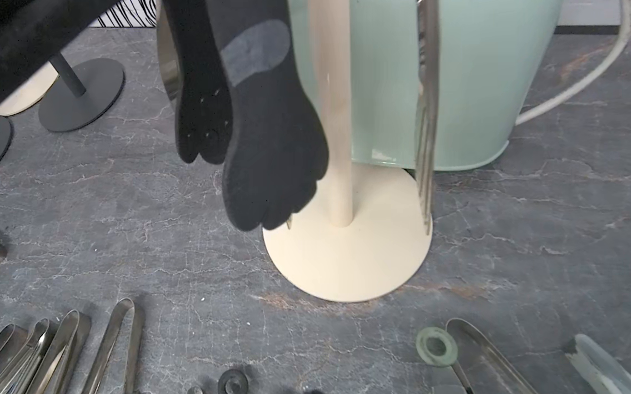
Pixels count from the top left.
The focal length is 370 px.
Work out how far the pale green toaster @ (465, 58) is from the spot at (68, 275). Use a full sentence.

In the real scene, the pale green toaster @ (465, 58) and the spot at (68, 275) are separated by 382 millimeters, point to point.

What's the spatial distance between the spot at (333, 55) and the spot at (35, 378)? Use a full sentence.

The direct distance between the spot at (333, 55) and the spot at (35, 378) works out to 335 millimeters.

Could you estimate how far the spot at (506, 45) is from the camera? Tell me briefly.

The spot at (506, 45) is at a depth of 256 millimeters.

Identify whichever of the spot at (68, 275) and the pale green toaster @ (465, 58) lies farther from the camera. Use a full sentence.

Of the pair the spot at (68, 275) and the pale green toaster @ (465, 58), the one farther out is the spot at (68, 275).

Is the spot at (333, 55) less than 350 millimeters from the camera? (Y/N)

Y.

Which sits further from the lens, the spot at (184, 194) or the spot at (396, 390)? Use a full sentence.

In terms of distance to the camera, between the spot at (396, 390) and the spot at (184, 194) the larger belongs to the spot at (184, 194).

Which has the lower depth value, the spot at (35, 378) or the spot at (544, 116)? Use a full sentence.

When the spot at (35, 378) and the spot at (544, 116) are compared by distance to the camera, the closer is the spot at (35, 378).

Measure how far the spot at (184, 194) and the spot at (544, 116) are from each other. Use a full sentence.

Between the spot at (184, 194) and the spot at (544, 116), the distance is 335 millimeters.

